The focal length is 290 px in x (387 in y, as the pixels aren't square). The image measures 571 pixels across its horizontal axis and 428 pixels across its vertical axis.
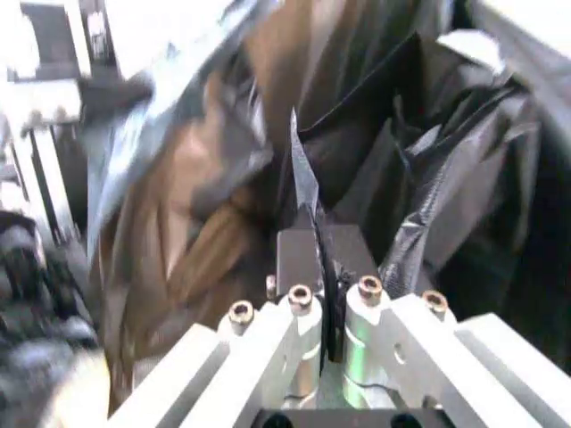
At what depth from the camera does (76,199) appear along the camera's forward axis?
3.262ft

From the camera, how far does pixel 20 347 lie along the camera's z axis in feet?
2.441

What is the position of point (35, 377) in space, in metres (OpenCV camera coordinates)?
(-0.602, 0.298, 0.698)

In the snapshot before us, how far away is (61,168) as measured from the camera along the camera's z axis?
969mm

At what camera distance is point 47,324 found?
78.7 cm

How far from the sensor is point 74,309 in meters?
0.806

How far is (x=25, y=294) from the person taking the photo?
0.819m

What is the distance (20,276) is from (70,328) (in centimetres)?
20.0

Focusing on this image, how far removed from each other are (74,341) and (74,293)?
0.100 m

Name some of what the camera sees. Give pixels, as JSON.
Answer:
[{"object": "bag", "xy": [308, 191]}]

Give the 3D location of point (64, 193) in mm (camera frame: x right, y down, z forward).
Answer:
(-742, -57, 978)

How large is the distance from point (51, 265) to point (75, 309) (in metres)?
0.131

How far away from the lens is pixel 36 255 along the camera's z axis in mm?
857

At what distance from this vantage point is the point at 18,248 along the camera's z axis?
0.826m

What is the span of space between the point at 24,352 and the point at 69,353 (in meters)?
0.101
